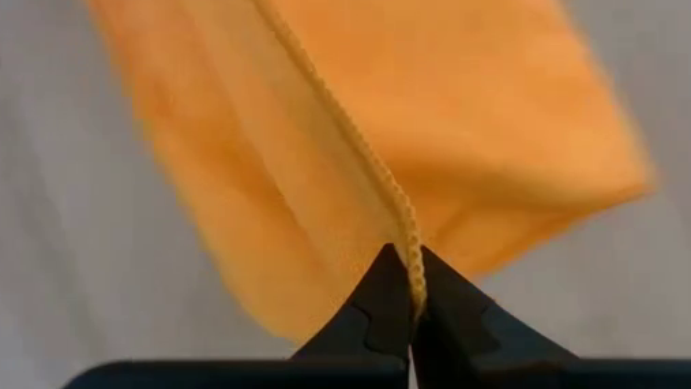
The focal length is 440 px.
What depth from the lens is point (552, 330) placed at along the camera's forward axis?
17.5 centimetres

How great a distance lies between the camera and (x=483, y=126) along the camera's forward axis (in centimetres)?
17.0

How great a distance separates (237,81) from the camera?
168 millimetres

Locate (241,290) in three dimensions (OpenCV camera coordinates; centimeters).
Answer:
(-3.9, 3.6, 17.1)

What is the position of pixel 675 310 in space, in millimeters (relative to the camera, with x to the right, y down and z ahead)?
(137, 48, 176)

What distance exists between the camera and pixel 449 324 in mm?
69

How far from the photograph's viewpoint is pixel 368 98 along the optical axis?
0.171 m

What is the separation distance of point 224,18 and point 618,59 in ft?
0.530

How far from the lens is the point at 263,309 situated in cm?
17.0

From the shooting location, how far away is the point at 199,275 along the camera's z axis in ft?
0.576

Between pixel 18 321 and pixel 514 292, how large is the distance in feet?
0.631

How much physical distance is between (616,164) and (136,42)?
195 mm

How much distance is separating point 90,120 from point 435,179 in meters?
0.136

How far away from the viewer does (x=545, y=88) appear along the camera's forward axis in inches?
6.85

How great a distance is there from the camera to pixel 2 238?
0.176 m

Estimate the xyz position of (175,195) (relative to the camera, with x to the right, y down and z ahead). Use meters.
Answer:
(-0.066, 0.000, 0.177)

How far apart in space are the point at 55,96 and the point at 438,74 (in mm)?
150

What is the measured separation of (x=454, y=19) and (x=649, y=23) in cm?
8.6
